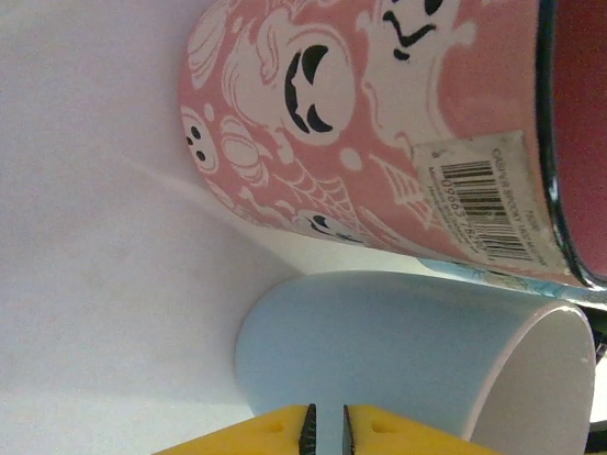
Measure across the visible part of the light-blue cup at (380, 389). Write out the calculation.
Physical size ≈ 11.7 cm
Edges: (249, 401), (593, 372)
Size in the image = √((593 - 249)² + (401 - 372)²) = 345 px
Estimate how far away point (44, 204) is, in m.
0.120
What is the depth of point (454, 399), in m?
0.098
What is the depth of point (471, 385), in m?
0.097
